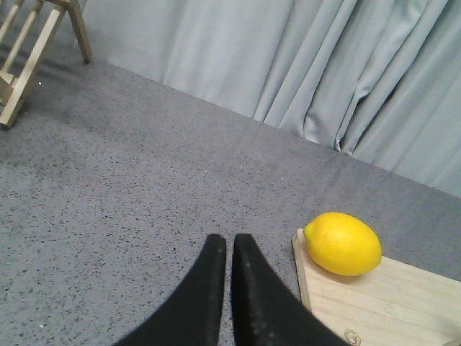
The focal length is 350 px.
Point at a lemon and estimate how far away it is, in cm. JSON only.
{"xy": [343, 244], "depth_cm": 37.0}
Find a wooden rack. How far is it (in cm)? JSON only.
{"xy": [29, 66], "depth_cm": 43.7}
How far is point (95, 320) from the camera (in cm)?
27.9
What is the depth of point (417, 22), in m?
0.624
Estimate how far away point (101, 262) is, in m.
0.324
